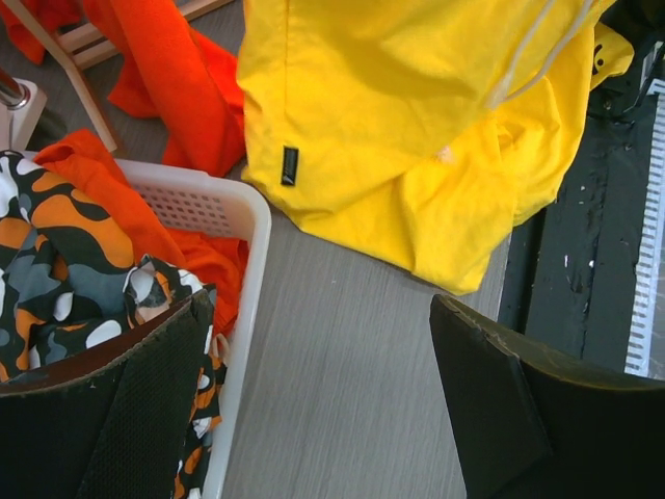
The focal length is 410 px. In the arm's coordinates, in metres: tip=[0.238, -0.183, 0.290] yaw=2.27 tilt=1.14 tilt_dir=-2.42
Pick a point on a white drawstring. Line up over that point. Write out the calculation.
White drawstring: at (500, 96)
Where the gripper would land: (336, 340)
Offset right in the image: about 0.146 m
Offset up in the image: about 0.204 m
Image right, in the arm's axes = (cos(yaw), sin(yaw)) = (cos(2.27), sin(2.27)) = (-0.644, 0.765)
Image up, in the arm's axes = (-sin(yaw), cos(yaw)) = (-0.765, -0.644)
Move = offset right * image right + offset up * image up = 0.146 * (-0.644, 0.765) + 0.204 * (-0.765, -0.644) = (-0.250, -0.020) m
Target = tip + move = (0.238, -0.183) + (-0.250, -0.020) = (-0.012, -0.203) m
Length of the move = sqrt((-0.250)^2 + (-0.020)^2) = 0.251 m
Already lined up (within 0.02 m)? 0.251 >= 0.02, so no
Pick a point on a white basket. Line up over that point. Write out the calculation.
White basket: at (190, 200)
Where the gripper would land: (336, 340)
Offset right in the image: about -0.129 m
Offset up in the image: about 0.119 m
Image right, in the arm's axes = (cos(yaw), sin(yaw)) = (cos(2.27), sin(2.27)) = (-0.644, 0.765)
Image up, in the arm's axes = (-sin(yaw), cos(yaw)) = (-0.765, -0.644)
Move = offset right * image right + offset up * image up = -0.129 * (-0.644, 0.765) + 0.119 * (-0.765, -0.644) = (-0.008, -0.175) m
Target = tip + move = (0.238, -0.183) + (-0.008, -0.175) = (0.230, -0.358) m
Length of the move = sqrt((-0.008)^2 + (-0.175)^2) = 0.175 m
Already lined up (within 0.02 m)? 0.175 >= 0.02, so no
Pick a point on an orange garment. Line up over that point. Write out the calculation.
Orange garment: at (79, 158)
Where the gripper would land: (336, 340)
Offset right in the image: about -0.181 m
Offset up in the image: about 0.118 m
Image right, in the arm's axes = (cos(yaw), sin(yaw)) = (cos(2.27), sin(2.27)) = (-0.644, 0.765)
Image up, in the arm's axes = (-sin(yaw), cos(yaw)) = (-0.765, -0.644)
Move = offset right * image right + offset up * image up = -0.181 * (-0.644, 0.765) + 0.118 * (-0.765, -0.644) = (0.026, -0.214) m
Target = tip + move = (0.238, -0.183) + (0.026, -0.214) = (0.264, -0.397) m
Length of the move = sqrt(0.026^2 + (-0.214)^2) = 0.216 m
Already lined up (within 0.02 m)? 0.216 >= 0.02, so no
